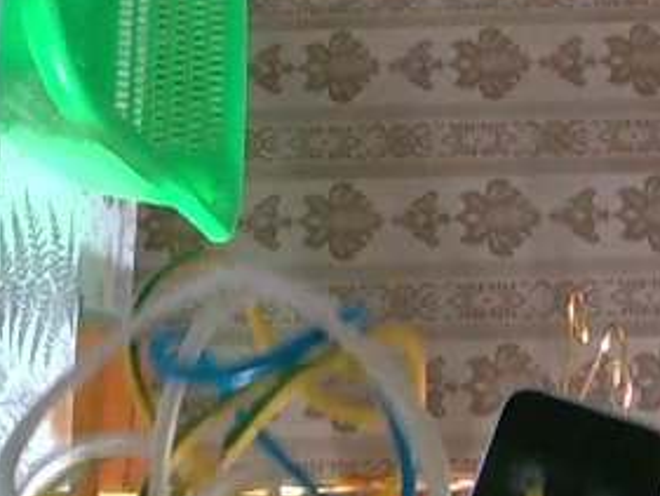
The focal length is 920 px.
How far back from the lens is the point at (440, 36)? roughly 32.0 in
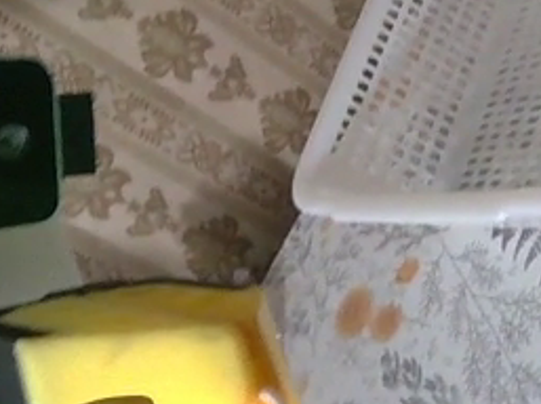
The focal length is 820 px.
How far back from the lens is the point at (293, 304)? roughly 27.0 in
